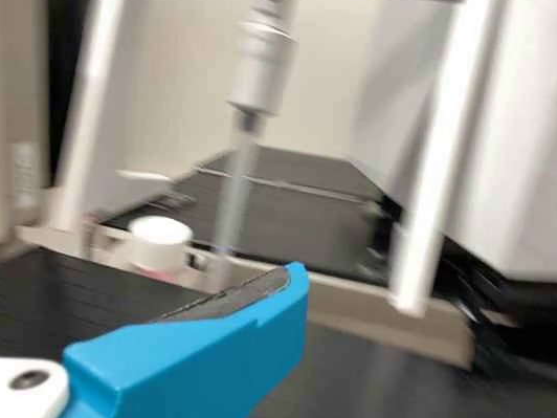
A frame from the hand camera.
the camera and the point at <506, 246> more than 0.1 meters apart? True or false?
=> true
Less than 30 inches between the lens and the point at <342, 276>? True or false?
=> true
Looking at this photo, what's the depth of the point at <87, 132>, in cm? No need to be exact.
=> 38 centimeters, roughly.
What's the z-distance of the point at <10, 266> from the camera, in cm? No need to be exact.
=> It's roughly 34 centimeters from the lens.
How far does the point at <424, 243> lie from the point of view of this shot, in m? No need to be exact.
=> Looks like 0.32 meters.
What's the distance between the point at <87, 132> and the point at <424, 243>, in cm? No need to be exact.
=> Just about 27 centimeters.
